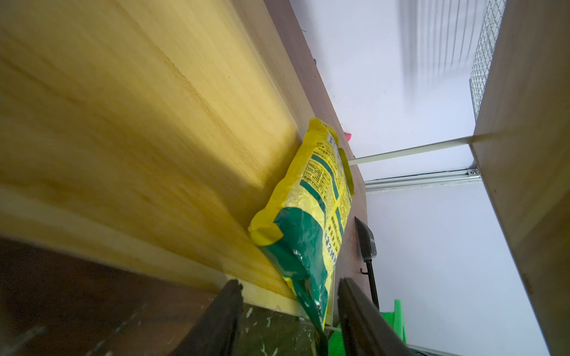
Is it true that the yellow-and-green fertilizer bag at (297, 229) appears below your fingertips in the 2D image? no
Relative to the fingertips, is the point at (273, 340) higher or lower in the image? lower
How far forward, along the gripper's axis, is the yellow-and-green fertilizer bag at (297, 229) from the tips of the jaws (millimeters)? 46 mm
